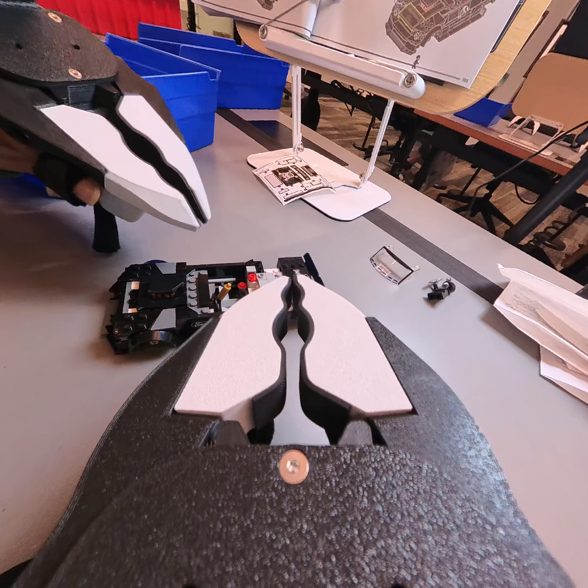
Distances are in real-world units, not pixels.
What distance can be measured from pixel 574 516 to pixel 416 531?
0.229 metres

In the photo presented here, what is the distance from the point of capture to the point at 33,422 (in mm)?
140

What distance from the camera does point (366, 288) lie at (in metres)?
0.269

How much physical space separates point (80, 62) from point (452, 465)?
0.256 metres

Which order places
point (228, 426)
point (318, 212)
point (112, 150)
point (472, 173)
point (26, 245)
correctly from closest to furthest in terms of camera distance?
point (228, 426) → point (112, 150) → point (26, 245) → point (318, 212) → point (472, 173)

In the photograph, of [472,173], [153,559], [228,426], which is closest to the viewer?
[153,559]

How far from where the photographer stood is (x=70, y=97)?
147 mm

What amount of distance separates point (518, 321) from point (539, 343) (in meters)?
0.026

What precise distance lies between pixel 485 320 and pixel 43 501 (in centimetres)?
37.4

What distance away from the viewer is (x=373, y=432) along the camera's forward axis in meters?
0.060

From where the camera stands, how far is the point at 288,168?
1.304ft

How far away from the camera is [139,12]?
23.28 inches

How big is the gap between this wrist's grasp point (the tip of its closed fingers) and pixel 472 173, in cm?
395.6

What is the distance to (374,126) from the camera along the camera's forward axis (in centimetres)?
349.9

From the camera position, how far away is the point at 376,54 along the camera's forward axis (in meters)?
0.268

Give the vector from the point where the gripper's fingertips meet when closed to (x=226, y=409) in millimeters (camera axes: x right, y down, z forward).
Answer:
(-17, 38, -80)

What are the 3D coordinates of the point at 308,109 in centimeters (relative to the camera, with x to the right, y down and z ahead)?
(13.6, -168.3, 225.4)

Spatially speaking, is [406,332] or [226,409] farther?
[406,332]

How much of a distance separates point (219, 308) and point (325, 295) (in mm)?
104

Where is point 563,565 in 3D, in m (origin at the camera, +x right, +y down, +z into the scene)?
(0.157, 0.158, 0.144)

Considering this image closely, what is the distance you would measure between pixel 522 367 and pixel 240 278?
0.921ft

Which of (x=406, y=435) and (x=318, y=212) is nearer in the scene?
(x=406, y=435)

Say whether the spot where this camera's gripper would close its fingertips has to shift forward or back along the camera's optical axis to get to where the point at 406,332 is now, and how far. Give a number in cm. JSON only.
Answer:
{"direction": "forward", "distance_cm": 9.5}

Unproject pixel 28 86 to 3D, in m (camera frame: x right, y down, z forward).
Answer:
(-0.140, -0.109, 0.130)

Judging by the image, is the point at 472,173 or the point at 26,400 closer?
the point at 26,400

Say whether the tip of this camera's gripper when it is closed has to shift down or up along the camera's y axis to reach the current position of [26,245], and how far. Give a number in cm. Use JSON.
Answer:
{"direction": "up", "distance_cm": 3.5}

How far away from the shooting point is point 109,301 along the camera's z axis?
0.653ft
